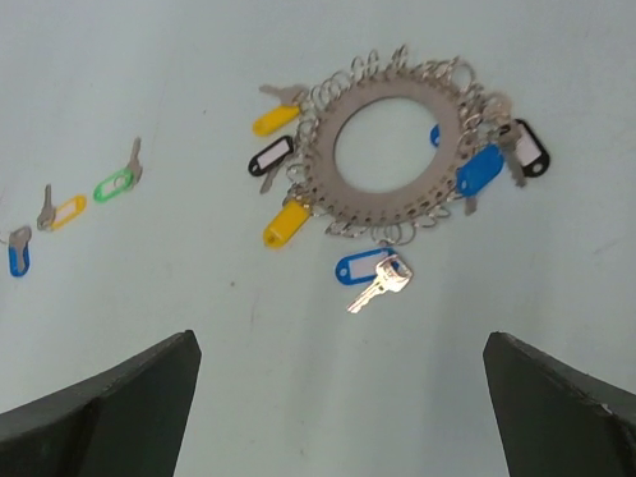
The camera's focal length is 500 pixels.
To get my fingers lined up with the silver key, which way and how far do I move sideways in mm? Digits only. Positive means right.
35
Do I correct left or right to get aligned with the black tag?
left
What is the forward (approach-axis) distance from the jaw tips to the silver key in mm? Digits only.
149
